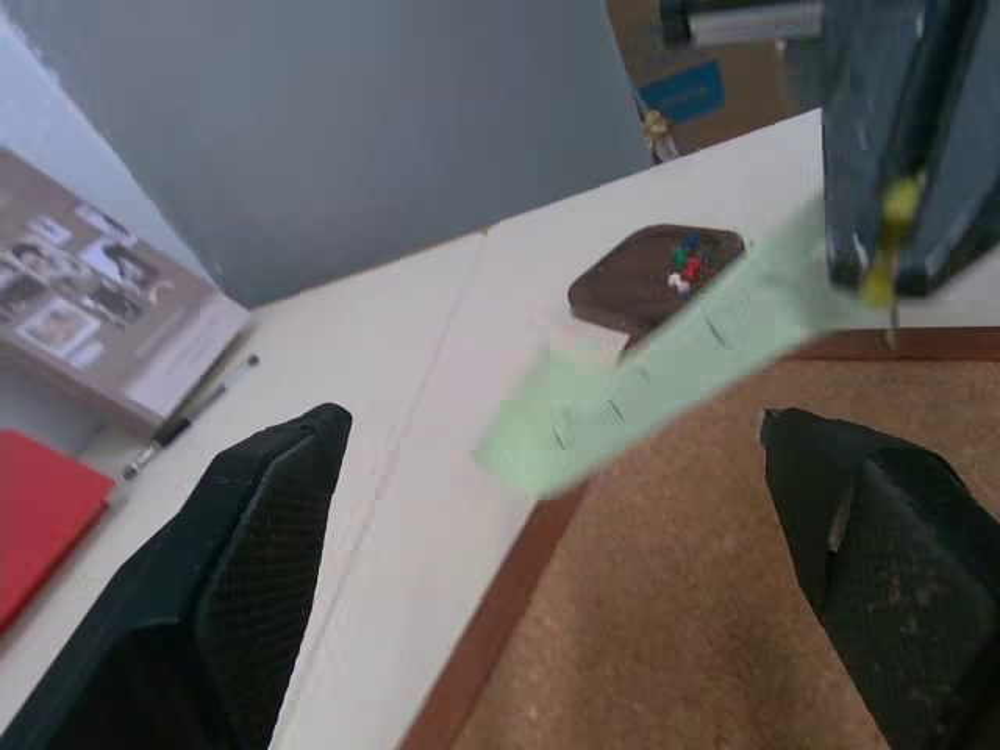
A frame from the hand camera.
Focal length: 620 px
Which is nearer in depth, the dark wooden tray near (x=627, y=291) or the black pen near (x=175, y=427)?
dark wooden tray
